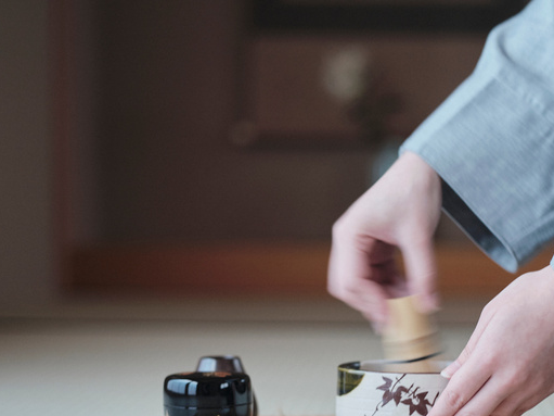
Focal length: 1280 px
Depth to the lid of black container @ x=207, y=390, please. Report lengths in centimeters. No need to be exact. Somewhere near 101 cm.
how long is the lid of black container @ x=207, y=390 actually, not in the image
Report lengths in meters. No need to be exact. Roughly 0.07 m.
